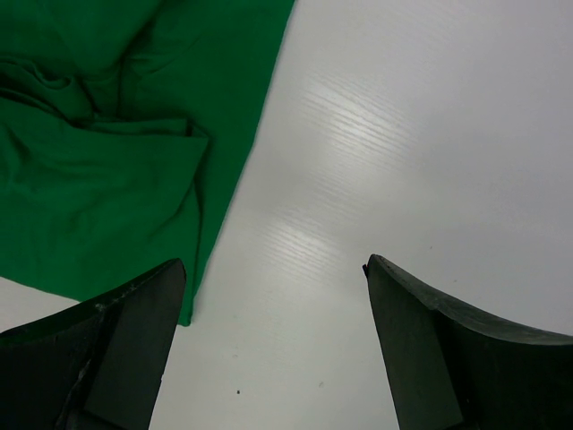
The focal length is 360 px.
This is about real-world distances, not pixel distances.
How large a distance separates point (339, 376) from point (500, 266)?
18.3 centimetres

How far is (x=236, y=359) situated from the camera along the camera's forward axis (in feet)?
1.131

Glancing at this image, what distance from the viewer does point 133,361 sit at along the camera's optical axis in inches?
3.90

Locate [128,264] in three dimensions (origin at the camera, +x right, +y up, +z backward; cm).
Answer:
(-13.6, -4.0, -30.1)

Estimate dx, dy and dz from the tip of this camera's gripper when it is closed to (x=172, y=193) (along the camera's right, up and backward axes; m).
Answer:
(-0.083, 0.037, -0.121)

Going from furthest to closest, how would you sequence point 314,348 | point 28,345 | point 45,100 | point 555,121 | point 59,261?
point 314,348, point 59,261, point 555,121, point 45,100, point 28,345

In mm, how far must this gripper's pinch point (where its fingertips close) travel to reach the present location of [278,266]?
163

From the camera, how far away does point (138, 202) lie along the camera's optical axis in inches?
10.75

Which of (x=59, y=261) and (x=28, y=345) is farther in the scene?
(x=59, y=261)

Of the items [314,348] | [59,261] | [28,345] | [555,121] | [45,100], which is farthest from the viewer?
[314,348]

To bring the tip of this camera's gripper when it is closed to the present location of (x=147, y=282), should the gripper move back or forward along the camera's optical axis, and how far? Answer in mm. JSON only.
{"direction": "back", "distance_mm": 39}

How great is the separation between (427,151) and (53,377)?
273mm

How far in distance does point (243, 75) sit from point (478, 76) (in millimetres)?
173

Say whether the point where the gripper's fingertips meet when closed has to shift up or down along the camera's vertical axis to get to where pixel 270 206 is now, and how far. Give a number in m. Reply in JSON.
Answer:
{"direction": "up", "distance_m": 0.028}

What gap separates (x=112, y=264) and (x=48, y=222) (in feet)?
0.197

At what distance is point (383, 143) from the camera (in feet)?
0.901

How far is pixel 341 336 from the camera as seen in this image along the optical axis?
13.21 inches

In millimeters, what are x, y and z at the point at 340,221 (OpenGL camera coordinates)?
(44, -3, -297)

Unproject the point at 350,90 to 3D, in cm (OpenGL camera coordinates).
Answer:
(4.6, 9.4, -26.2)

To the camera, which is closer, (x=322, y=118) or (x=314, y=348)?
(x=322, y=118)

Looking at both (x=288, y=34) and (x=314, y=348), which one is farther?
(x=314, y=348)

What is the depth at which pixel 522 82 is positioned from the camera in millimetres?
259

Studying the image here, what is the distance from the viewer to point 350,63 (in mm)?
256

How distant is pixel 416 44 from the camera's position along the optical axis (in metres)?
0.251

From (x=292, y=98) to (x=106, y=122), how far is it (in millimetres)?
132

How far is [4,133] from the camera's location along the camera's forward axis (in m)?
0.246

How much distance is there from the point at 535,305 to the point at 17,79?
18.02 inches
